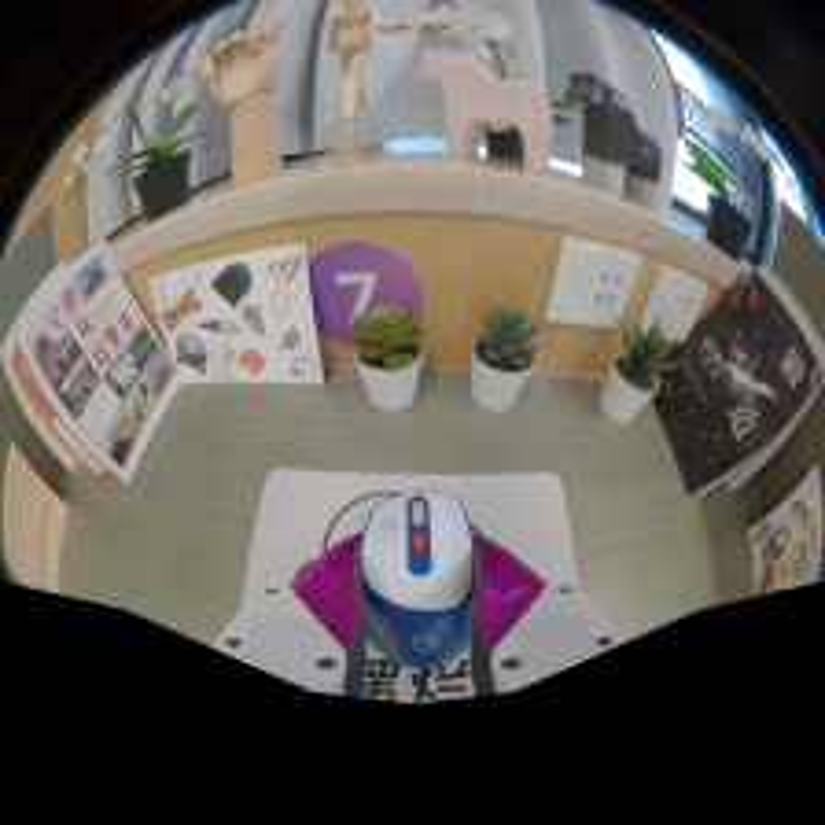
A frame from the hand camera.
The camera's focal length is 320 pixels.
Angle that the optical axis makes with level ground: 51 deg
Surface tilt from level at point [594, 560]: 0 deg
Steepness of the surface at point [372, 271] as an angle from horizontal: 87 deg
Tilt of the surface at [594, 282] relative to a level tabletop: 88 deg
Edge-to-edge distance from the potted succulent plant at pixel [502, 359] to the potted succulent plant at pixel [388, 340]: 5 cm
